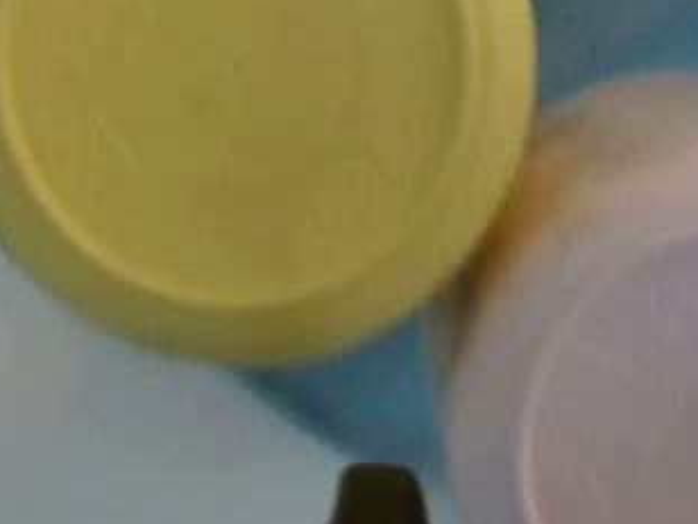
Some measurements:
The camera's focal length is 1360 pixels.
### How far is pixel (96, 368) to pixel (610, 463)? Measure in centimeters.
15.1cm

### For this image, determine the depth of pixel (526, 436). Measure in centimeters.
13.5cm

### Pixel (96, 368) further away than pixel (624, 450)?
yes

